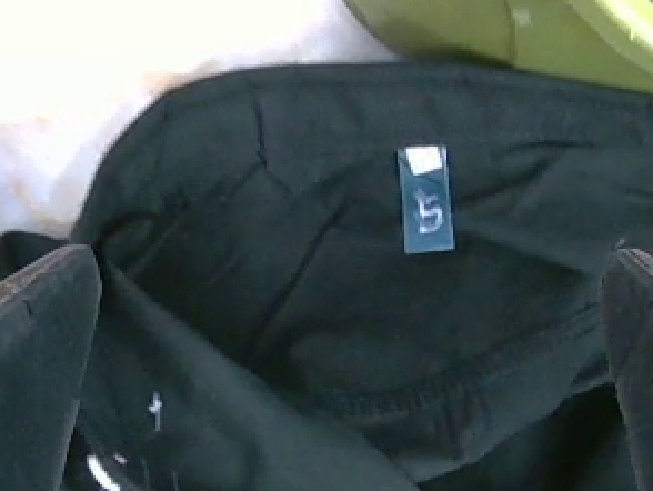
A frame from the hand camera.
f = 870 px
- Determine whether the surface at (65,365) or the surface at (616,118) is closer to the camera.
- The surface at (65,365)
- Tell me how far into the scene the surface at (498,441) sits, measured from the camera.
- 278mm
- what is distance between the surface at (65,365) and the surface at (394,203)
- 173mm
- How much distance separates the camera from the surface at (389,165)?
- 296mm
